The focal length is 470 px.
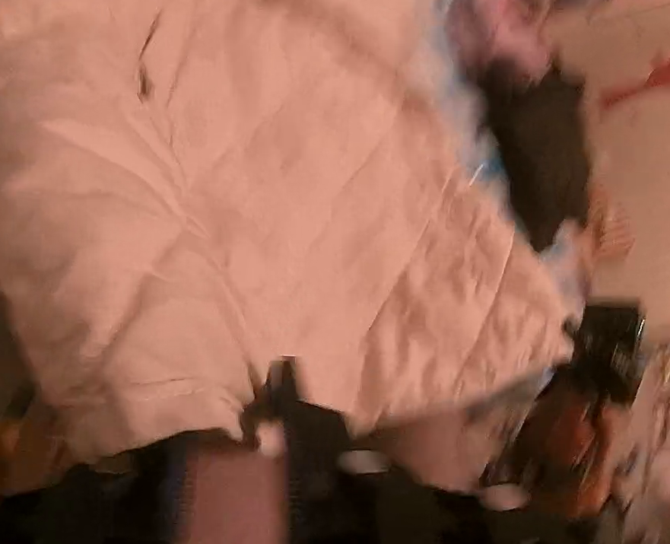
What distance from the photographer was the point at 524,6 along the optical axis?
4.152ft

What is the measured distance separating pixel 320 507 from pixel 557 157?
945 millimetres

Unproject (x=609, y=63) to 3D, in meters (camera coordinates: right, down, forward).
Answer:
(1.241, -0.851, 1.638)

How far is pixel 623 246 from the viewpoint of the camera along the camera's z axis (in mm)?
1585

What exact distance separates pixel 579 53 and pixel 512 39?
1146 millimetres

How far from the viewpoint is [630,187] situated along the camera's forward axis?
5.244 feet

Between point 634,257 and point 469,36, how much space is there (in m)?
1.168

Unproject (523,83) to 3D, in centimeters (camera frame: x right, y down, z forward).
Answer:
(43.0, -39.6, 91.2)

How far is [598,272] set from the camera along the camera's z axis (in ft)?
5.427

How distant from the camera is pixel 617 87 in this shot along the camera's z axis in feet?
5.338

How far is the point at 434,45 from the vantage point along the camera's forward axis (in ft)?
2.476

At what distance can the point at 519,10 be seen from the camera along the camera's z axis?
1.210 meters

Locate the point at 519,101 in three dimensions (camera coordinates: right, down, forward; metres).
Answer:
(0.397, -0.339, 0.878)

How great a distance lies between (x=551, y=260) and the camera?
1.052m
